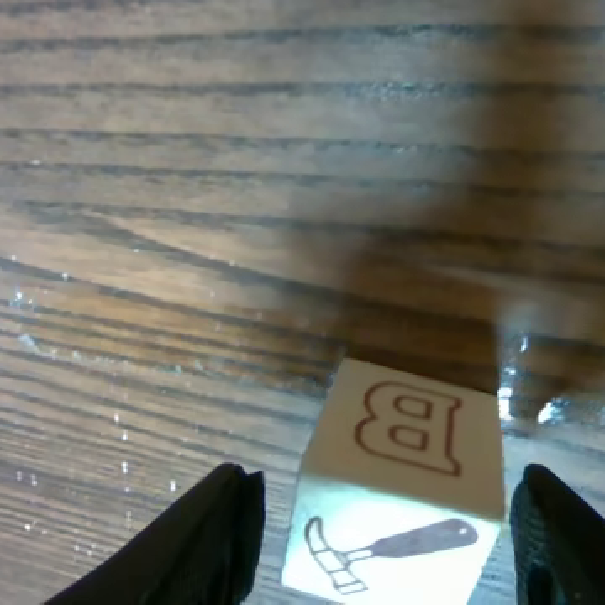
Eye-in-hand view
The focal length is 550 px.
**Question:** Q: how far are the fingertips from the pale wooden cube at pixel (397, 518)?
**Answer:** approximately 0.018 metres

